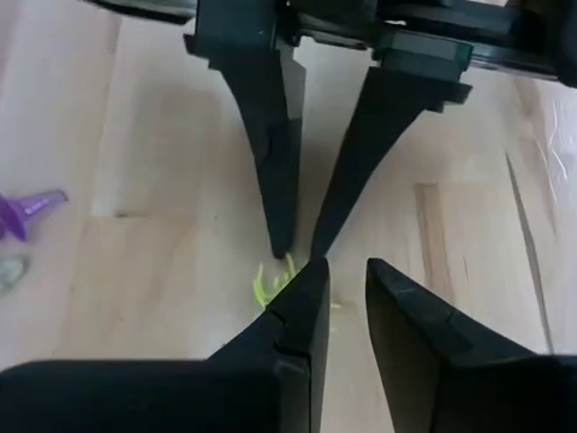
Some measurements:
How far does the surface at [4, 355] lie from the point of view of this shot?
[1] 0.077 m [2] 0.042 m [3] 0.141 m
3
Estimate depth: the surface at [421, 238].
[1] 0.071 m [2] 0.152 m
2
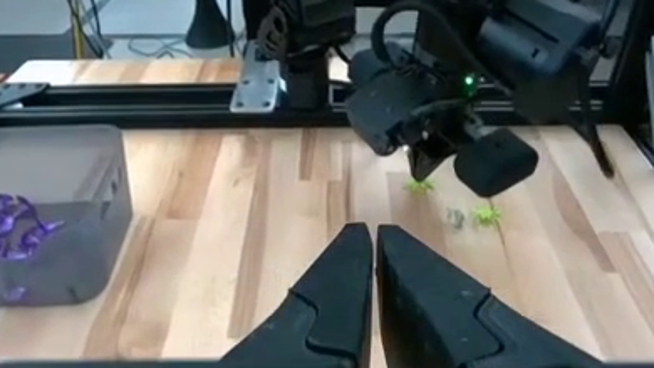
How far does the surface at [217, 298] lie from the point of view of this shot?
[1] 1.005 m [2] 0.427 m [3] 1.541 m [4] 0.655 m
2
Estimate depth: the surface at [88, 219].
[1] 0.171 m [2] 0.393 m [3] 0.259 m
2
